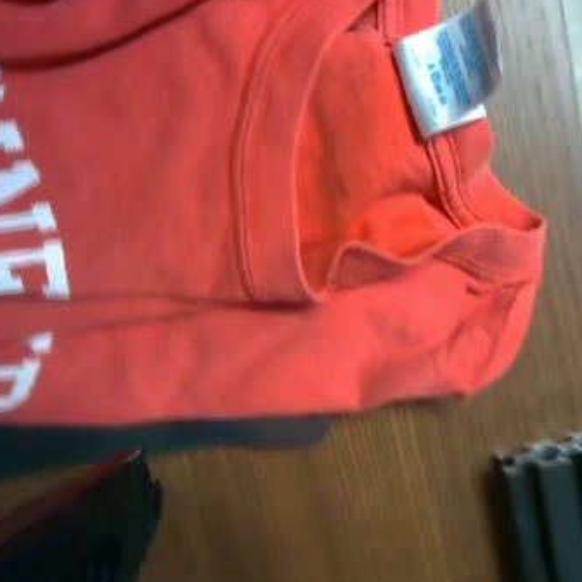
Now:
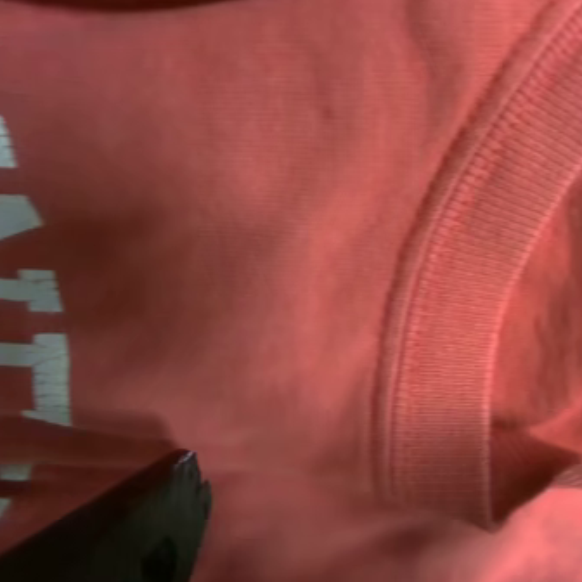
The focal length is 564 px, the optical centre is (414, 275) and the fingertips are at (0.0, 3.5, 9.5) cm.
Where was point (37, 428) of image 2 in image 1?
[51, 302]
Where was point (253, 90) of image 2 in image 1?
[136, 89]
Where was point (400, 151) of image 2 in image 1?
[216, 103]
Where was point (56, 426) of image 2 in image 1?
[61, 298]
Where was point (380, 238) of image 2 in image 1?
[217, 150]
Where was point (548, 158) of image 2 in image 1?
[291, 89]
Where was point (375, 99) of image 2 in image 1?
[196, 81]
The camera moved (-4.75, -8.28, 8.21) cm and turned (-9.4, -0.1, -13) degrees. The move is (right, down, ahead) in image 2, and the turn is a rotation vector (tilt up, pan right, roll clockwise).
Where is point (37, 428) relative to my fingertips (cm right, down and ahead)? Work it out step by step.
Match in image 1: (51, 302)
Lens distortion: small
Without the rotation = (51, 302) rotated by (9.4, 0.1, 13) degrees = (60, 126)
Disparity in y = 126 - 428 = -302 px
Pixels from centre = 126 - 275 = -149 px
Depth = (focal length × move down - pixels from centre × move ahead) / disparity = (564 × (-8.28) - (-149) × 8.21) / (-302) = (-4669.92 - (-1223.29)) / (-302) = -3446.63 / (-302) = 11.4 cm
Right of the camera = (x - centre x) × depth / focal length = (37 - 414) × 11.4 / 564 = -7.6 cm
Down from the camera = (y - centre y) × depth / focal length = (428 - 275) × 11.4 / 564 = 3.1 cm
From the fingertips = (right, down, depth) - fingertips = (-7.6, 3.1, 11.4) - (0.0, 3.5, 9.5) = (-7.6, -0.4, 1.9) cm
Is that point where the fingertips would close? no
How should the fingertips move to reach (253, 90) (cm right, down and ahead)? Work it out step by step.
Match in image 1: (136, 89)
Lens distortion: small
Without the rotation = (136, 89) rotated by (9.4, 0.1, 13) degrees = (178, -84)
Disparity in y = -84 - 90 = -174 px
Pixels from centre = -84 - 275 = -359 px
Depth = (focal length × move down - pixels from centre × move ahead) / disparity = (564 × (-8.28) - (-359) × 8.21) / (-174) = (-4669.92 - (-2947.39)) / (-174) = -1722.53 / (-174) = 9.9 cm
Right of the camera = (x - centre x) × depth / focal length = (253 - 414) × 9.9 / 564 = -2.8 cm
Down from the camera = (y - centre y) × depth / focal length = (90 - 275) × 9.9 / 564 = -3.2 cm
From the fingertips = (right, down, depth) - fingertips = (-2.8, -3.2, 9.9) - (0.0, 3.5, 9.5) = (-2.8, -6.7, 0.4) cm
Is that point where the fingertips would close? no
